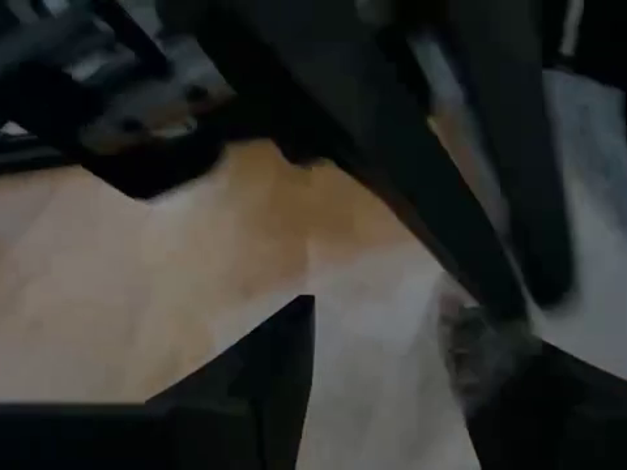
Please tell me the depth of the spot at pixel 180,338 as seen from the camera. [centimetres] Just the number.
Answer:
33.0
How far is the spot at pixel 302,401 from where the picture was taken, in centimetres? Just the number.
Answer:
8.7
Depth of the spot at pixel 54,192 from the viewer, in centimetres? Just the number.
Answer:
51.7
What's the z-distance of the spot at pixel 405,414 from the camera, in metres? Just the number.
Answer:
0.259
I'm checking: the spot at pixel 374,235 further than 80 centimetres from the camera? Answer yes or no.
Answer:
No
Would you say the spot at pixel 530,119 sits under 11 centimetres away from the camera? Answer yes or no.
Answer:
Yes
